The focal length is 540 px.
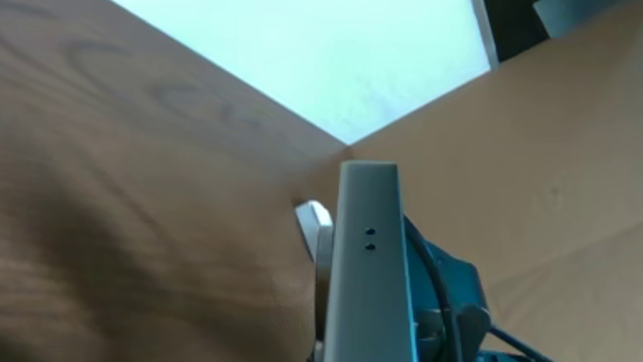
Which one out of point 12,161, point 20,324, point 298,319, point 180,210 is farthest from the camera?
point 298,319

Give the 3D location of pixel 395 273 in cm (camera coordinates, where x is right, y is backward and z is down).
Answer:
(1.3, -9.4, 1.6)

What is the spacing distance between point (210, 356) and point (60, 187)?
181 millimetres

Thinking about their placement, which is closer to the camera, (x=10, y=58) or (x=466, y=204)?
(x=10, y=58)

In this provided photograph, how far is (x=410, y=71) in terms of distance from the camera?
1.01 metres

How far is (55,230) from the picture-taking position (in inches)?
15.12

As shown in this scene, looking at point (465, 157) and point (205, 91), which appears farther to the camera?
point (465, 157)

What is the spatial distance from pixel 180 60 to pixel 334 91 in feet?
1.15

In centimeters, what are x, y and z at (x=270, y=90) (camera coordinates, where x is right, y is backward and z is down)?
(-8.0, -89.0, -14.6)

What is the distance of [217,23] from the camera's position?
69.7 cm

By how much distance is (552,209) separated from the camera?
987mm

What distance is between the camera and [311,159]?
37.88 inches

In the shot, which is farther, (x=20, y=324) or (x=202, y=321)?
(x=202, y=321)

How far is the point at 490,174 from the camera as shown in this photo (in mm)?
1056

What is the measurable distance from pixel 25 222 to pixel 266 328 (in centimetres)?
27.3

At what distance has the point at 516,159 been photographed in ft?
3.41

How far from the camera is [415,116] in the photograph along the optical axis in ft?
3.81

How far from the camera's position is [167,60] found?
652mm

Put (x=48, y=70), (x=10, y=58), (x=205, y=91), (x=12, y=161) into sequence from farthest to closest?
(x=205, y=91)
(x=48, y=70)
(x=10, y=58)
(x=12, y=161)

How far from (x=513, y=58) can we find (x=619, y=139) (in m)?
0.27

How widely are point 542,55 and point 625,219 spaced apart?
367 mm

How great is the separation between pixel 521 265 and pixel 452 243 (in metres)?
0.14

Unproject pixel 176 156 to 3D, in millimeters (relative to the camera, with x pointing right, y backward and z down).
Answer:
(-146, -566, -25)
